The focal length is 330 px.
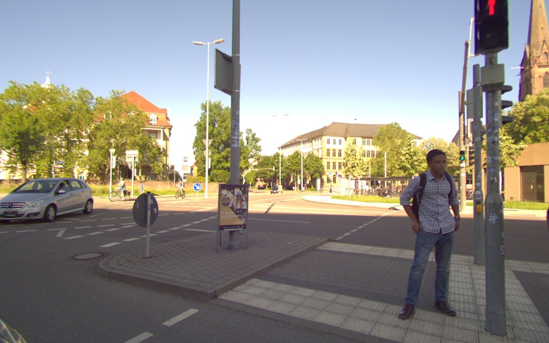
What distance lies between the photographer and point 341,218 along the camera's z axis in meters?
12.9

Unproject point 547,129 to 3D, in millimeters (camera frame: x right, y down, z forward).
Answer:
(51007, -7573, 62034)

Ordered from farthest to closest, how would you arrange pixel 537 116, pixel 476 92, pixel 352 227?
pixel 537 116 → pixel 352 227 → pixel 476 92

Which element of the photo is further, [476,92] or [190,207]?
[190,207]

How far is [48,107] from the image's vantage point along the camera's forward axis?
5858 cm

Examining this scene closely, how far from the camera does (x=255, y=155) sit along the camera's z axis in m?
77.9

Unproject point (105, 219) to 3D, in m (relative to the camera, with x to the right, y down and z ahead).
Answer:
(-6.68, 1.83, 12.89)

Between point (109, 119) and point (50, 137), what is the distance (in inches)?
424

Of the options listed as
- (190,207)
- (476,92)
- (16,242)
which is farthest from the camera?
(190,207)

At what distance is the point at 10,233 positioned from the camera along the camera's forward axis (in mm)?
9424

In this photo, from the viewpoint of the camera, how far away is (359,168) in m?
38.8

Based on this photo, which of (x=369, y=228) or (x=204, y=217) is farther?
(x=204, y=217)

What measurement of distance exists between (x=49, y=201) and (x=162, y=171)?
55.6m

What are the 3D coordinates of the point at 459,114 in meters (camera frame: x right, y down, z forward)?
(9.70, -2.91, 17.34)

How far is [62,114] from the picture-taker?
180 feet

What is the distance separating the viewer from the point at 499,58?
3056 mm

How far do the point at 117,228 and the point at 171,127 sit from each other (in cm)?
7107

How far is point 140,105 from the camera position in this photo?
78971mm

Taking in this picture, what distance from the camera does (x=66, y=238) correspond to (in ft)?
28.1

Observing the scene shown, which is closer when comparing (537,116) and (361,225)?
(361,225)

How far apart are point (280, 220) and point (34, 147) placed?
42.8m

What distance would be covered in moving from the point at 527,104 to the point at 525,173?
49.1 metres

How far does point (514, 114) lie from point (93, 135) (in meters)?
86.6
